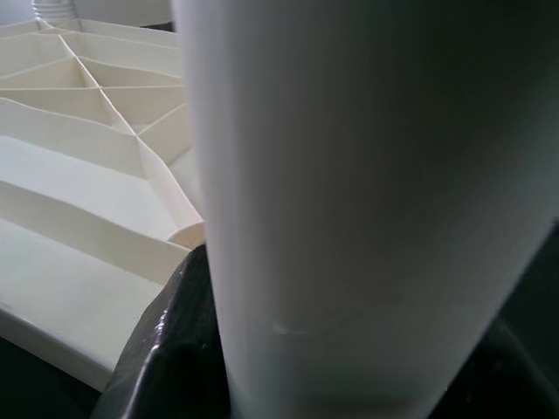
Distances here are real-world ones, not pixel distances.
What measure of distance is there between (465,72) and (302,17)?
2.0 cm

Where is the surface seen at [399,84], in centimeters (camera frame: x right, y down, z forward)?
(1.4, -1.4, 4.1)

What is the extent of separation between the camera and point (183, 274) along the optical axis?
0.210 ft

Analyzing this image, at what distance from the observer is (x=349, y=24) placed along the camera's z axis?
0.130 ft

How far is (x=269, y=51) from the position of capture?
0.04 meters

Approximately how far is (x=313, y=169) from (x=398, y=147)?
1.1 cm

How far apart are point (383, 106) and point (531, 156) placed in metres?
0.03

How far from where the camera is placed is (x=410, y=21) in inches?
1.51

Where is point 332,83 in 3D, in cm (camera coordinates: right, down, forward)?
(0.6, -1.5, 4.3)

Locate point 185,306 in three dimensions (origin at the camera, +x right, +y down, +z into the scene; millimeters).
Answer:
(-16, 17, 59)

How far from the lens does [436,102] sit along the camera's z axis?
4.1 cm

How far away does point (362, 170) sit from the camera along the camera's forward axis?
4.6 cm

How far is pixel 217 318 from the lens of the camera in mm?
61

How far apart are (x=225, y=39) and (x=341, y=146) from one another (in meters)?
0.02

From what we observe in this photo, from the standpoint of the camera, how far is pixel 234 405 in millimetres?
61

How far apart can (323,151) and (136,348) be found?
0.144ft

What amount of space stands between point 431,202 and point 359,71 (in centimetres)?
2.0

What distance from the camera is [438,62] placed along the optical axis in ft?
0.13
